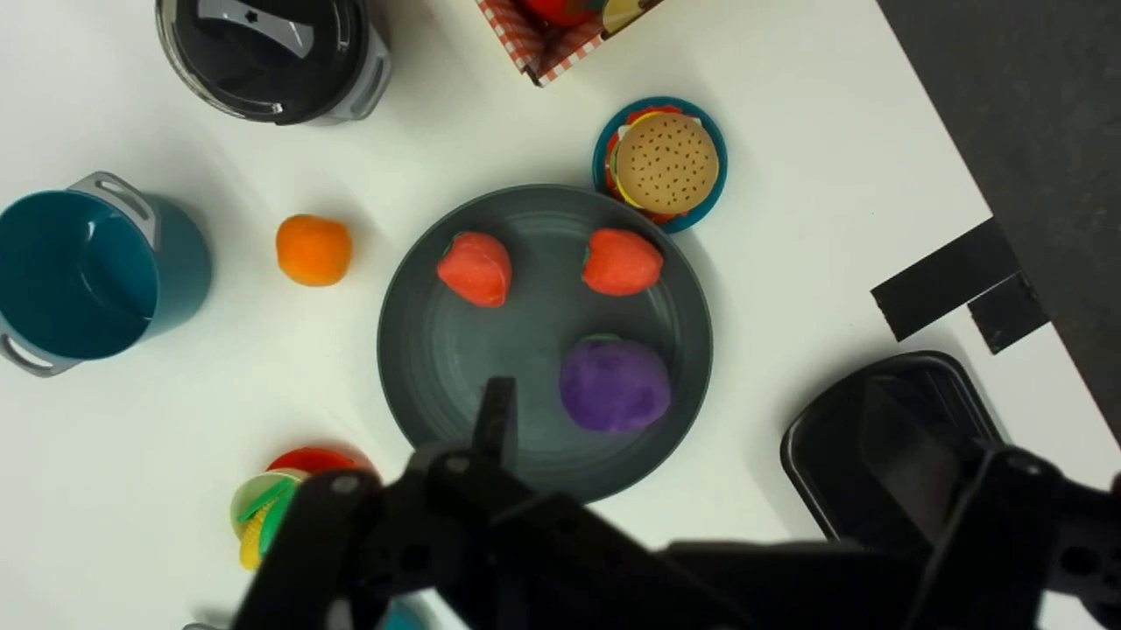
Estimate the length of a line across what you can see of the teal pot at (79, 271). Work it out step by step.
Real size: about 11.3 cm
Edge pixels: (65, 190), (121, 351)
Size in pixels = sqrt((121 - 65)^2 + (351 - 190)^2) = 170 px
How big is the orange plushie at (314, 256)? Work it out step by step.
Real size: about 5.1 cm
Edge pixels: (314, 215), (314, 286)
Size in pixels = 286 - 215 = 71 px
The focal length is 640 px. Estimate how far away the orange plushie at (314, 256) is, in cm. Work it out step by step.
Depth = focal length * real size / size in pixels = 640 * 5.1 / 71 = 46.0 cm
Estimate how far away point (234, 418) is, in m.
0.530
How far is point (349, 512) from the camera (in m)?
0.101
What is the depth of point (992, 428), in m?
0.520
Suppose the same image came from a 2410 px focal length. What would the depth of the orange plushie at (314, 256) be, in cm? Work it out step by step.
Depth = focal length * real size / size in pixels = 2410 * 5.1 / 71 = 173.1 cm
